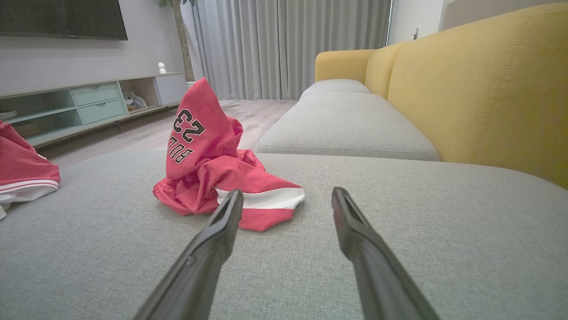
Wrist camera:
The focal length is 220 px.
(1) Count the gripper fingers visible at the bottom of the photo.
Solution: Two gripper fingers
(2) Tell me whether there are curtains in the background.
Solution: Yes, grey curtains hang at the back of the room.
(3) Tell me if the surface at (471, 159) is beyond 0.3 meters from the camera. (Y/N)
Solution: Y
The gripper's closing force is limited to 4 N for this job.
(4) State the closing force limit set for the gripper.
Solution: 4 N
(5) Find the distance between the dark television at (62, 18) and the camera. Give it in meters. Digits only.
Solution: 1.70
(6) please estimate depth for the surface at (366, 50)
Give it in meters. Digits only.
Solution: 2.51
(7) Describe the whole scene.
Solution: A gripper is positioned over a grey sofa seat with a crumpled red garment on it and more red fabric at the left edge. The sofa has a yellow back, and behind it are a low cabinet, a wall-mounted television and grey curtains.
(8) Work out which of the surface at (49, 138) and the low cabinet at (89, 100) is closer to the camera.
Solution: surface at (49, 138)
